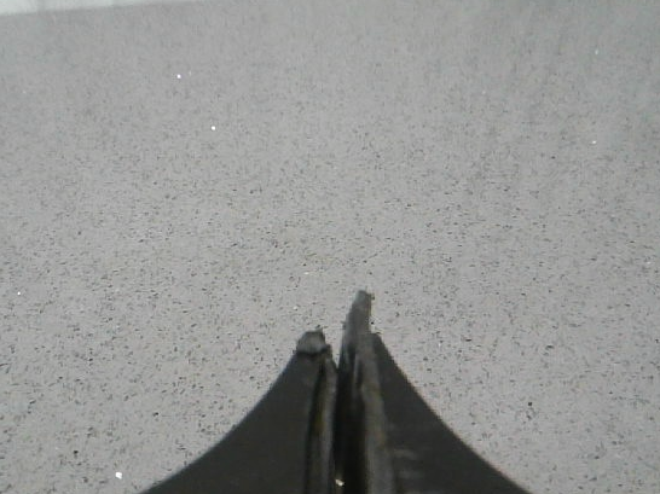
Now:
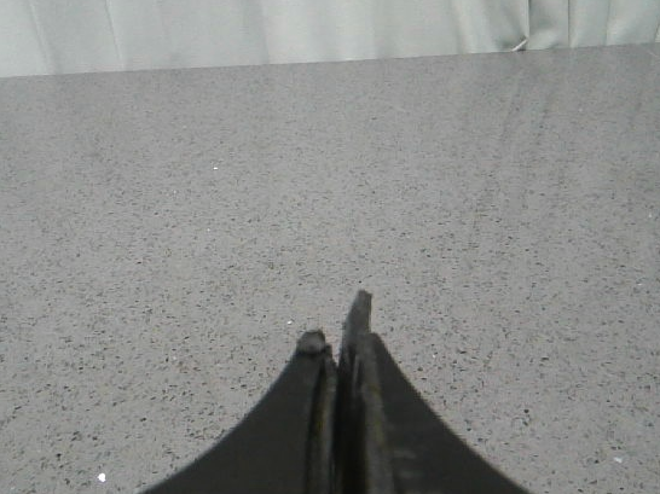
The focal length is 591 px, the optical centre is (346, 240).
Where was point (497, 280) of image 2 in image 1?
[504, 259]
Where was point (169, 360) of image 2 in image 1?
[178, 350]
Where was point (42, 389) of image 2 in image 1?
[55, 382]
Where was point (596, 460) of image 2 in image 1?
[597, 456]
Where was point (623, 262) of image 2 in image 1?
[632, 237]
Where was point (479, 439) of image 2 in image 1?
[483, 433]
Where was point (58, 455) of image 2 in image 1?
[75, 452]
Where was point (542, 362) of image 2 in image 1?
[546, 351]
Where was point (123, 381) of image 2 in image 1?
[134, 373]
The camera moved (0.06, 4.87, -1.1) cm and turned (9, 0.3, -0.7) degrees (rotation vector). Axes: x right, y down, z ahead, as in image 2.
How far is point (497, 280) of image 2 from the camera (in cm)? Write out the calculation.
In image 1: (504, 259)
Lens distortion: small
Corrected for the turn = (504, 259) rotated by (-9, -0.3, 0.7) degrees = (503, 355)
Parallax in y = 355 - 280 = 75 px
Pixels from centre = 355 - 240 = 115 px
Depth = (focal length × move down - pixels from centre × move ahead) / parallax = (591 × 4.87 - 115 × (-1.1)) / 75 = (2878.17 - (-126.5)) / 75 = 3004.67 / 75 = 40.1 cm
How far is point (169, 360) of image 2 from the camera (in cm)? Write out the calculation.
In image 1: (178, 350)
Lens distortion: small
Corrected for the turn = (178, 350) rotated by (-9, -0.3, 0.7) degrees = (165, 448)
Parallax in y = 448 - 360 = 88 px
Pixels from centre = 448 - 240 = 208 px
Depth = (focal length × move down - pixels from centre × move ahead) / parallax = (591 × 4.87 - 208 × (-1.1)) / 88 = (2878.17 - (-228.8)) / 88 = 3106.97 / 88 = 35.3 cm
